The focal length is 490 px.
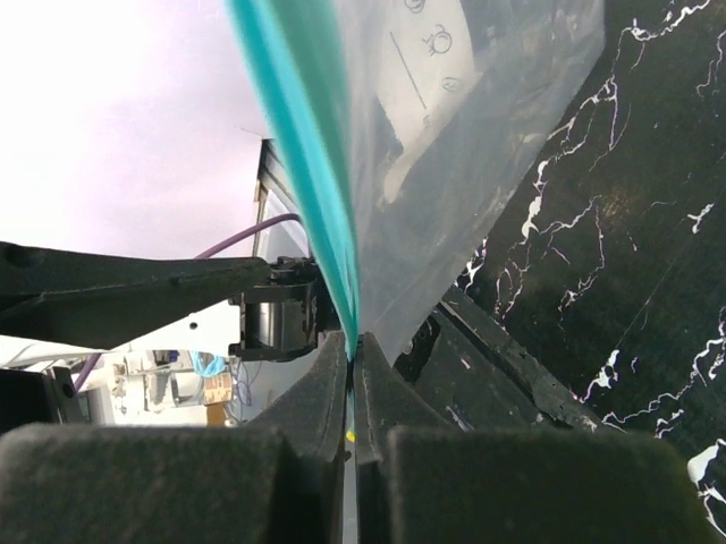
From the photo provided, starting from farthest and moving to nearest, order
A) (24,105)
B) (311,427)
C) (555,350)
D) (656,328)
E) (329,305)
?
(24,105), (329,305), (555,350), (656,328), (311,427)

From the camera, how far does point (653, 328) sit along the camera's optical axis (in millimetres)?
271

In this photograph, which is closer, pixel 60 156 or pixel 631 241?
pixel 631 241

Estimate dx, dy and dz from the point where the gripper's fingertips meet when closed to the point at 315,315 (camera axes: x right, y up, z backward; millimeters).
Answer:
(-38, -18, -281)

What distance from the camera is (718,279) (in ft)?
0.798

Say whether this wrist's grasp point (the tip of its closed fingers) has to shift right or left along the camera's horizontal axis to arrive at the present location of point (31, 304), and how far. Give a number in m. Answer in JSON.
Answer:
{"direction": "left", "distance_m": 0.091}

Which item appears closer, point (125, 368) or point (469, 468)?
point (469, 468)

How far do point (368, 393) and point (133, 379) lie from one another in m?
0.840

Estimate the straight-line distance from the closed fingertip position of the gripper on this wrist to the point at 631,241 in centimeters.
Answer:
20.6

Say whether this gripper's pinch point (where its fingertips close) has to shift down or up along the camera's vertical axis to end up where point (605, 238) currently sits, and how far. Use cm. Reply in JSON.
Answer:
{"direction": "up", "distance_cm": 4.0}

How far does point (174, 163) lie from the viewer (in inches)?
25.77

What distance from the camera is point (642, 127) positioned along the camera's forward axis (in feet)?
0.883

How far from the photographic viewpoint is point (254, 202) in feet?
2.466

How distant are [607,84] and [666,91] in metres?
0.035

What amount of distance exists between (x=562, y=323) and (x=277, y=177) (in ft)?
1.585

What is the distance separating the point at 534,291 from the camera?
338mm

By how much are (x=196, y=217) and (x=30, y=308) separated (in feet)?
1.977

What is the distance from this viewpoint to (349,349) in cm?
12.5

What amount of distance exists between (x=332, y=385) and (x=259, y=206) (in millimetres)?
688

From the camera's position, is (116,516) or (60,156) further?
(60,156)

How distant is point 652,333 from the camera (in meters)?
0.272

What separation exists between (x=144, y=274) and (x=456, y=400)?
0.314 m

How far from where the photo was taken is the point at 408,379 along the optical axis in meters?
0.467

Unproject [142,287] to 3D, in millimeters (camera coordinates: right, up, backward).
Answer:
(-72, -5, -159)

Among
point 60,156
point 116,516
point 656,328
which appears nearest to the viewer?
point 116,516

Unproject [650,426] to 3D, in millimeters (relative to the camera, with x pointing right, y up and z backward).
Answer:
(163, -88, -277)

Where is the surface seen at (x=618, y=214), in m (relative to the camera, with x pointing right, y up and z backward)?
(0.147, 0.033, -0.283)
